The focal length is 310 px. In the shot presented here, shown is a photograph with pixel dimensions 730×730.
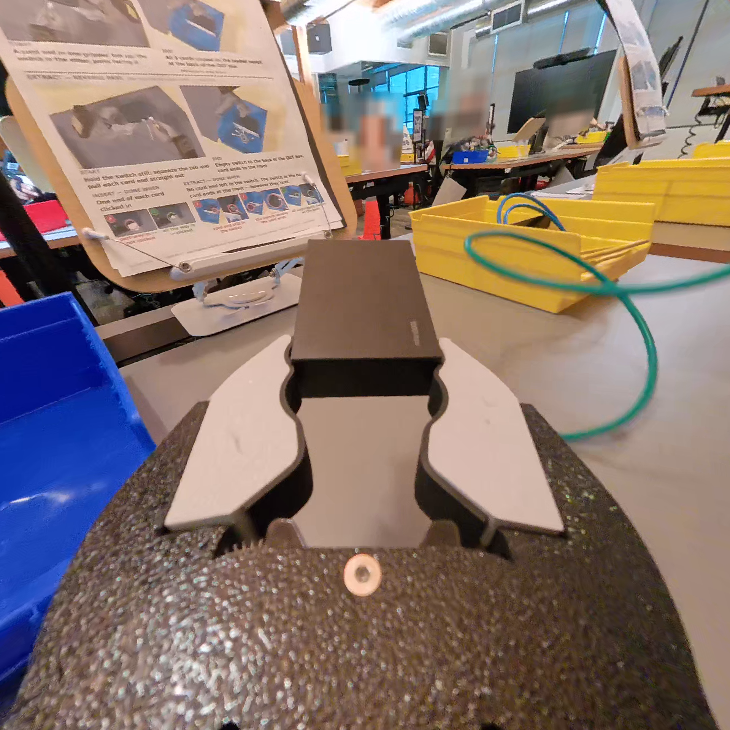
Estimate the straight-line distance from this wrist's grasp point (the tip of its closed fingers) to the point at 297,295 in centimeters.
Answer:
40.7

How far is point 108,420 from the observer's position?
30.0cm

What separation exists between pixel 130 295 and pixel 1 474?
1874 millimetres

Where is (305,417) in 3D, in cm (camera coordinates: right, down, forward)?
(-5.6, 4.9, 28.4)

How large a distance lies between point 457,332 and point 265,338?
25.5 centimetres

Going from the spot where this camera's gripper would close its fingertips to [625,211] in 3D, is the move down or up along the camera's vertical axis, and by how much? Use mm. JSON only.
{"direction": "up", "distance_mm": 217}

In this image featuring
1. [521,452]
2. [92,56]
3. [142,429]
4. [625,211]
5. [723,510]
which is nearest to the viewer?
[521,452]

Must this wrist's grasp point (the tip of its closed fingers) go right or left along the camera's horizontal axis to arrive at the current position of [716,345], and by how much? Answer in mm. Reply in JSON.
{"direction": "right", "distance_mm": 370}

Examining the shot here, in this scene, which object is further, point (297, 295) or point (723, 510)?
point (297, 295)

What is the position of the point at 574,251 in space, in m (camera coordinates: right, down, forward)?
(0.238, -0.129, 0.348)

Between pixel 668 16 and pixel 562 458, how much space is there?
27.825 ft

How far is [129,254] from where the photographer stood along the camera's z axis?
32.6 cm

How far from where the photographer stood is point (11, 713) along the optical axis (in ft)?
0.461

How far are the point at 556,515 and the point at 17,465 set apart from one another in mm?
392

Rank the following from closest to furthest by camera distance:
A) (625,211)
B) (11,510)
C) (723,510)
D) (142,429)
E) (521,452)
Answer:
(521,452)
(142,429)
(723,510)
(11,510)
(625,211)

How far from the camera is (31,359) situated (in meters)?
0.307

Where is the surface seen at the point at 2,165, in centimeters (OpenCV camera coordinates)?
(-160.3, -88.2, 135.3)

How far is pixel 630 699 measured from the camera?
0.038m

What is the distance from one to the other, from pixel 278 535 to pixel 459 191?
3845 millimetres

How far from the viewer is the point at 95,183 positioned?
315mm

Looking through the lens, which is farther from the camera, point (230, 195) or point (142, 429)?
point (230, 195)

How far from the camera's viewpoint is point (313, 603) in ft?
0.150

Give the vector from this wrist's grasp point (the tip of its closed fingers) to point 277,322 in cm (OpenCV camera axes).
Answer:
(-12.9, -5.2, 31.0)

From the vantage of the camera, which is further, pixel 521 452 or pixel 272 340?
pixel 272 340

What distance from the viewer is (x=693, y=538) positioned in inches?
6.91

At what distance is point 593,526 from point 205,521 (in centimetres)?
7.6

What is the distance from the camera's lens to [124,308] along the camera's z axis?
82.33 inches
